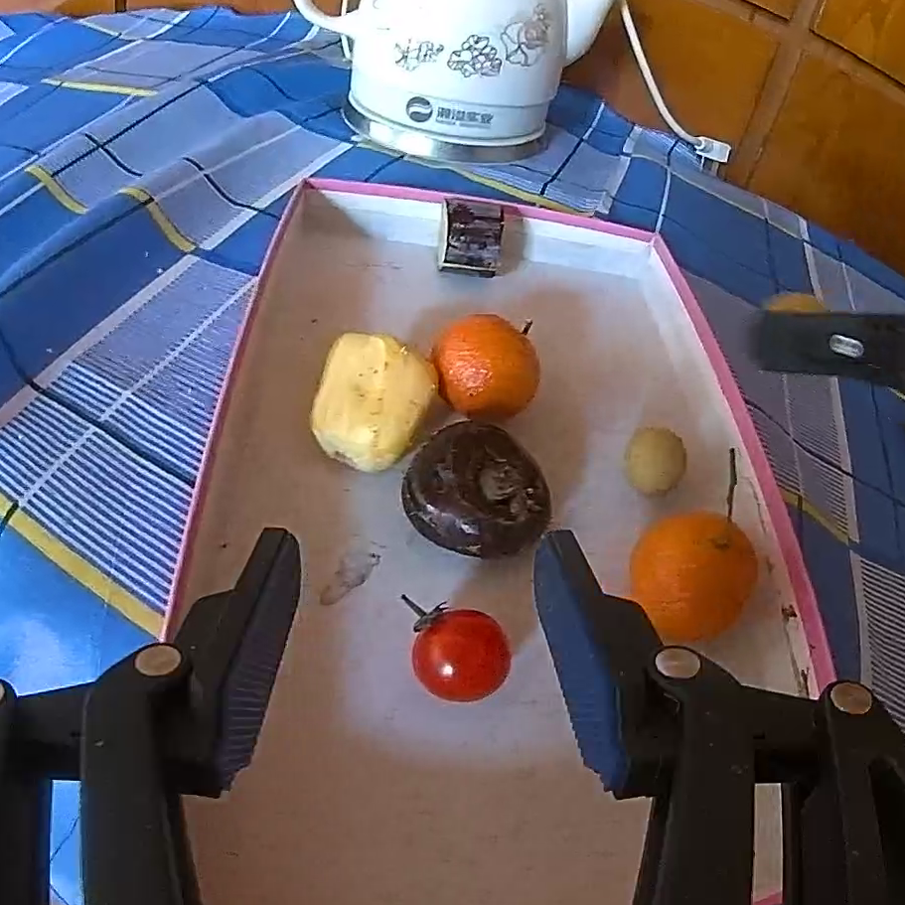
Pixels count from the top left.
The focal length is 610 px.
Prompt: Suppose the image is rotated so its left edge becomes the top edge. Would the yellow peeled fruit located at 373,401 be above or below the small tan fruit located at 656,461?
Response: above

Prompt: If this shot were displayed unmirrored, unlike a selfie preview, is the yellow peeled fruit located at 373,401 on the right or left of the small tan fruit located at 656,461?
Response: left

